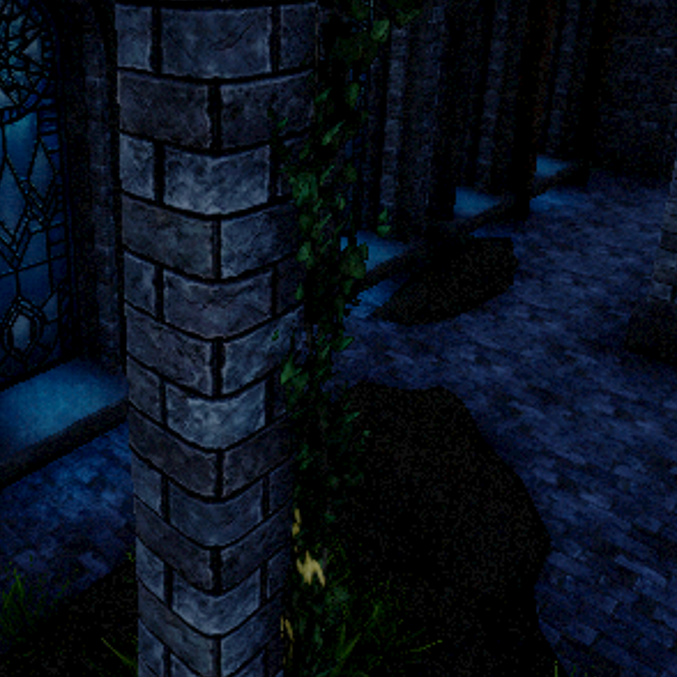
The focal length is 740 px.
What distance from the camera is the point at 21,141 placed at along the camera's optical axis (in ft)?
19.2

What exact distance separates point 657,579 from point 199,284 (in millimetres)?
5616

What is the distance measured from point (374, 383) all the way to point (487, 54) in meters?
6.47

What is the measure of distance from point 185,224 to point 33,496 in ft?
17.4

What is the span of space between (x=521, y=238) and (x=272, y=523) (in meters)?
11.0

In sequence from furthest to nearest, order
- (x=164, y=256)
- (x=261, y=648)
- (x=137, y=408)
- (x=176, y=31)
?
(x=261, y=648) → (x=137, y=408) → (x=164, y=256) → (x=176, y=31)

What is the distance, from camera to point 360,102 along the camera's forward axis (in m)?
9.92

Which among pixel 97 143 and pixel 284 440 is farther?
pixel 97 143

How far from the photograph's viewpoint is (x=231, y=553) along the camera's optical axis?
2.70 meters

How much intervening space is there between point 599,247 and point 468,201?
2.16 metres

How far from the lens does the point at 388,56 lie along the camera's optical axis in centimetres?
979

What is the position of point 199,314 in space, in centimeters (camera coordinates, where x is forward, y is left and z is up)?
(223, 43, 7)

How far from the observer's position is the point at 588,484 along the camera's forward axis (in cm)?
761

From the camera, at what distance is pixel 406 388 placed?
8719 mm

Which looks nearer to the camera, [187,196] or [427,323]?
[187,196]

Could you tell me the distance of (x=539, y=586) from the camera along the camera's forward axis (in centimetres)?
648

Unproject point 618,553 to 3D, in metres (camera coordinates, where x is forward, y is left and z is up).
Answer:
(6.89, -2.12, -1.62)

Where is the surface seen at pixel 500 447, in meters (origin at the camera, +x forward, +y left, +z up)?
(7.95, -1.48, -0.98)

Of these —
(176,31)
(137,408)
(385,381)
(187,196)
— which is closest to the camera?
(176,31)

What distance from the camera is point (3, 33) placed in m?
5.34

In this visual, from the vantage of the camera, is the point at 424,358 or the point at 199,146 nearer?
the point at 199,146

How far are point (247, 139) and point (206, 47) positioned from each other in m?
0.29

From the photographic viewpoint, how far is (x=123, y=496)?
6721mm
